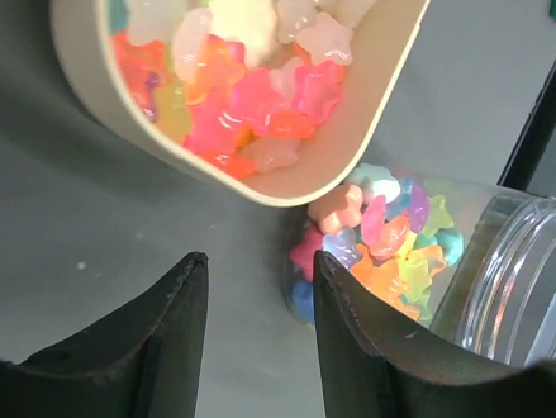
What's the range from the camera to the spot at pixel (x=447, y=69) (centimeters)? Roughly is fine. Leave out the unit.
27
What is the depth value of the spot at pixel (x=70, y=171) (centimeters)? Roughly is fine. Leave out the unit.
15
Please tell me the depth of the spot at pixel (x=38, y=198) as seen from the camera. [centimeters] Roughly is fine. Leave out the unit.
14
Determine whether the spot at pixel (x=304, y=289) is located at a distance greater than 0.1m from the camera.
Yes.
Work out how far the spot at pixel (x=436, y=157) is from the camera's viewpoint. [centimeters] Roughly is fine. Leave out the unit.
28
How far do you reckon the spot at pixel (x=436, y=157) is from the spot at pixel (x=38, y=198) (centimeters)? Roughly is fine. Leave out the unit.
21
